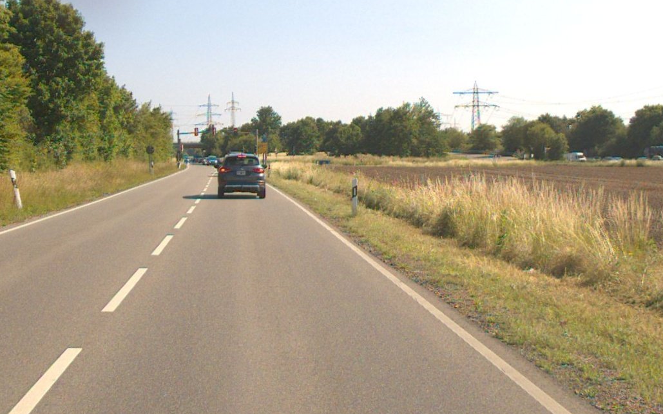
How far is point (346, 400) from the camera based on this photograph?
6.63 m

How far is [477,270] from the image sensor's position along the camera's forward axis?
578 inches

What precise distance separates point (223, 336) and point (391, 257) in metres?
7.73

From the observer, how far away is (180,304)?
419 inches

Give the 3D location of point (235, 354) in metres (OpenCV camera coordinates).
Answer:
(-0.75, 1.10, 8.16)

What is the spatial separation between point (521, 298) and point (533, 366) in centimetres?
388

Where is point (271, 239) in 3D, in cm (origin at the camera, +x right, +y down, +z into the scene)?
(-110, 57, 1912)

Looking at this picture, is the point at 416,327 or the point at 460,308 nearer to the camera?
the point at 416,327

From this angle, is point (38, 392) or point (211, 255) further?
point (211, 255)

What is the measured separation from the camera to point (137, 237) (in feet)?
63.0

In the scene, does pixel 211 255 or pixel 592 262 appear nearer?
pixel 592 262

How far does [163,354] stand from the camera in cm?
808

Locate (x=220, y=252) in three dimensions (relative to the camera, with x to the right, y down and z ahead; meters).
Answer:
(-1.78, 0.69, 16.57)

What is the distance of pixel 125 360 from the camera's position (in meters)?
7.76

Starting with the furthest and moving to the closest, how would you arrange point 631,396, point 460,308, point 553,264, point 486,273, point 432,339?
1. point 553,264
2. point 486,273
3. point 460,308
4. point 432,339
5. point 631,396

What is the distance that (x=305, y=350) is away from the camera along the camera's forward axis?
8.37m

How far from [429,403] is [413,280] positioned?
666cm

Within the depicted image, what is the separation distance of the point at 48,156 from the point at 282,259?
3631 cm

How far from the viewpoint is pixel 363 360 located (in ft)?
26.2

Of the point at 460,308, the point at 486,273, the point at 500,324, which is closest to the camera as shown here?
the point at 500,324

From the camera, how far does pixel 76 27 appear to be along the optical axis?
51.5m

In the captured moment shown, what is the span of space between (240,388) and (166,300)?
433 cm

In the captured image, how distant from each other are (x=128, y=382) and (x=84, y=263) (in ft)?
25.7
